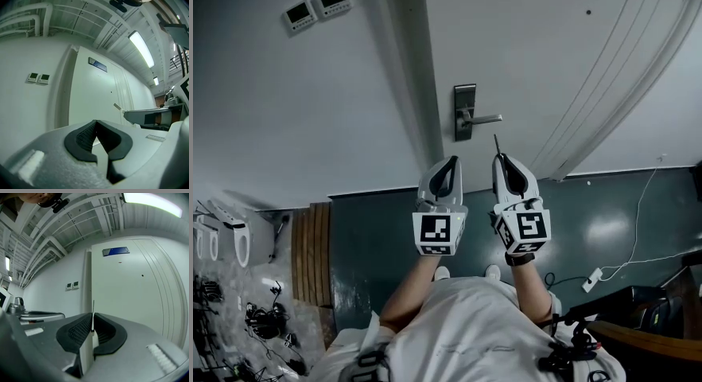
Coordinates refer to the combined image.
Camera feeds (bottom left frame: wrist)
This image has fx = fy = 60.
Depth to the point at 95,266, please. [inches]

The depth is 19.6 in.

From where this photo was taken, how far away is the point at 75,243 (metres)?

It's roughly 1.011 m from the lens.

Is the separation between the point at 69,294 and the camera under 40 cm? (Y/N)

N

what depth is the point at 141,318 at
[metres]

0.283 m, roughly.

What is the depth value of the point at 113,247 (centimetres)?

It's roughly 52.3 cm from the lens.

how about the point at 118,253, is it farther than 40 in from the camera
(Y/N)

N

